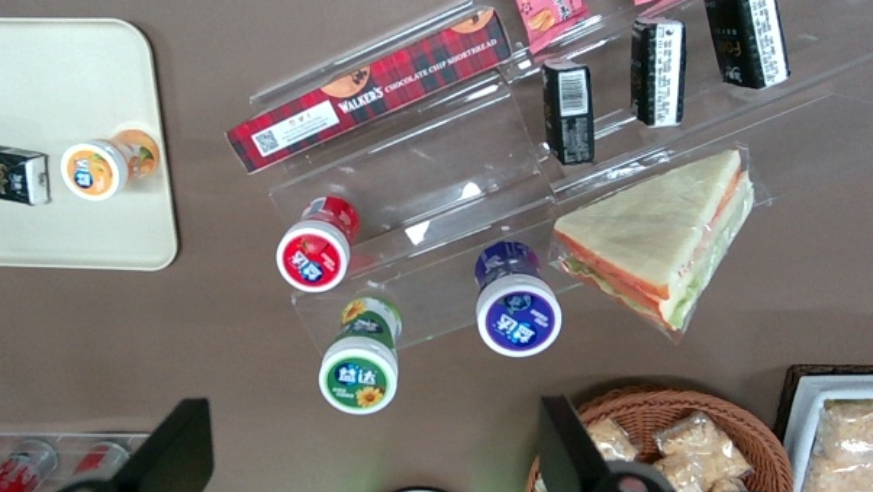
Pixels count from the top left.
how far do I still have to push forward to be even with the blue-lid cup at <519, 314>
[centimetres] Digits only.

20.7

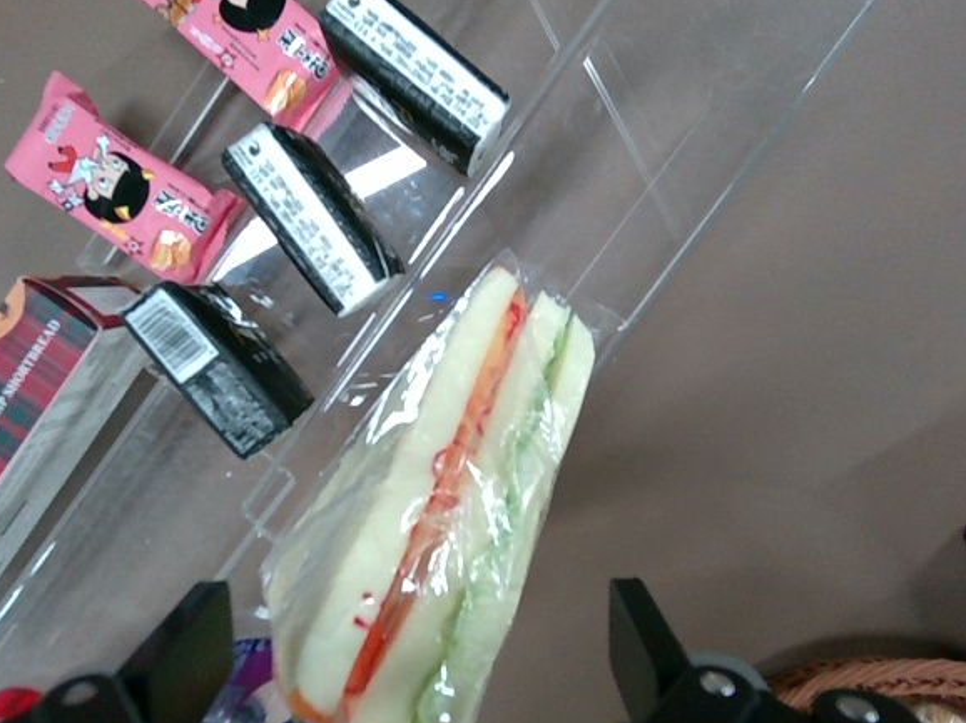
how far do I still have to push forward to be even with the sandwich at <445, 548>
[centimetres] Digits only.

0.8

